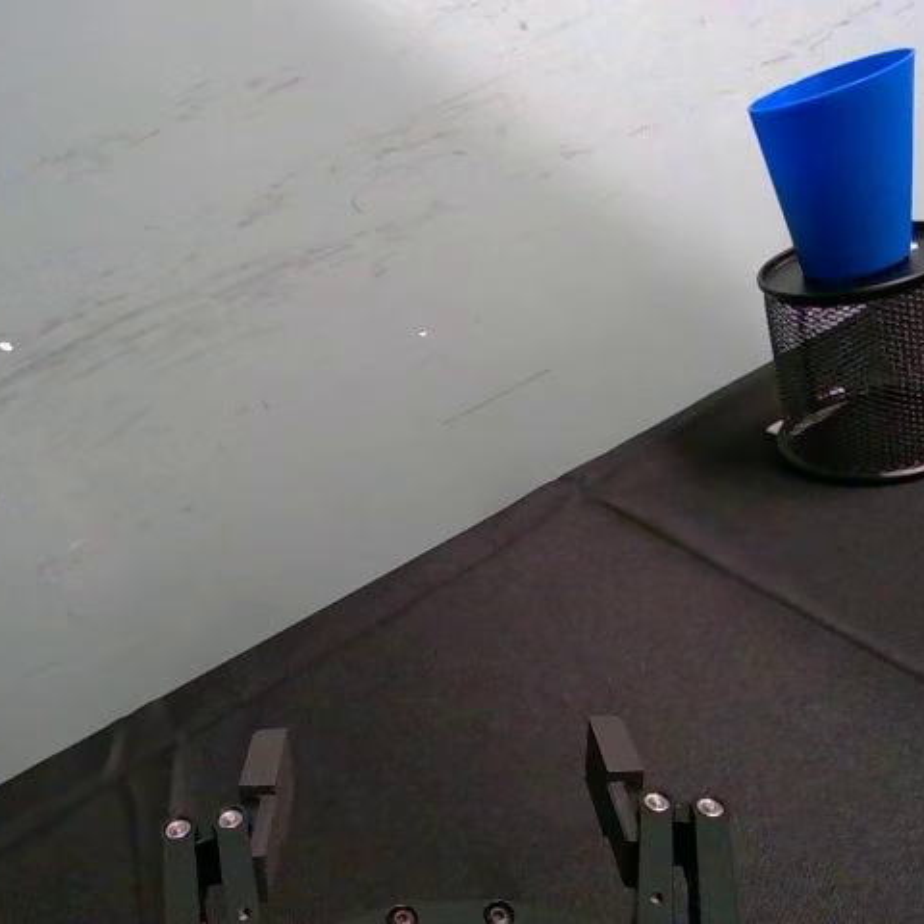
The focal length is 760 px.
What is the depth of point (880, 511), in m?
0.337
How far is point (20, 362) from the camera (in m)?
0.602
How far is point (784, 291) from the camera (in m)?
0.358
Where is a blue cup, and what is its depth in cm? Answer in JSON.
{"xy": [836, 133], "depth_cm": 30.4}
